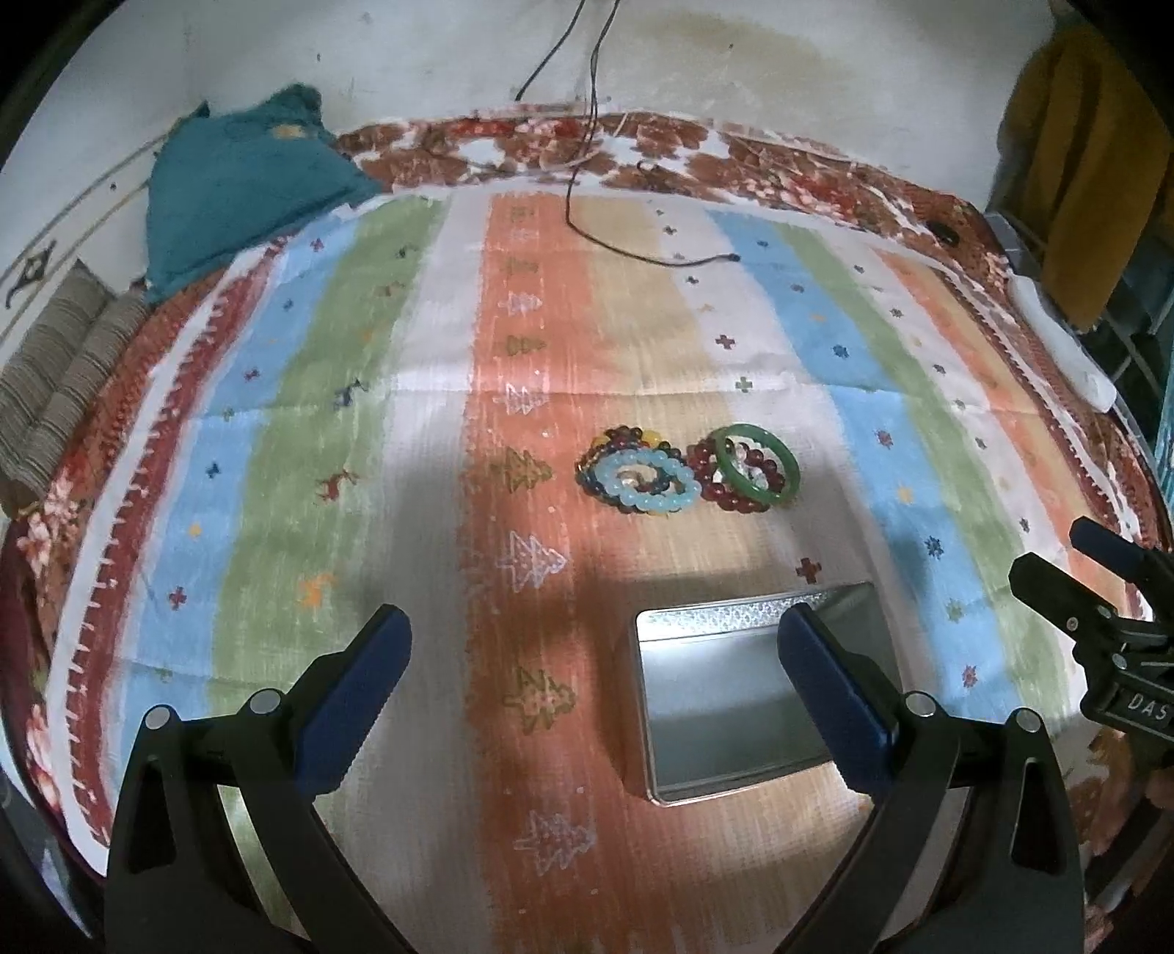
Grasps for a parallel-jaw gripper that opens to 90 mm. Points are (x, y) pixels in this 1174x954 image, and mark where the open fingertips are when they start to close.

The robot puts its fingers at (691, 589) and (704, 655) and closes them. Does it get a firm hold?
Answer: Yes

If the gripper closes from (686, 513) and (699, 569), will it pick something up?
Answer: No

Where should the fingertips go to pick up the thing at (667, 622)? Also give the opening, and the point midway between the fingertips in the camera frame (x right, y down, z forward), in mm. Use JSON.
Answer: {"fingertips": [[728, 586], [738, 647]], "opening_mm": 35, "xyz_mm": [75, 71, 228]}

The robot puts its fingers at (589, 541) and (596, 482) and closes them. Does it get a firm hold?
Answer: No

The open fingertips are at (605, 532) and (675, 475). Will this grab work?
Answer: Yes

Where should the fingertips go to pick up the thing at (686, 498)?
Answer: [[650, 485], [655, 527]]

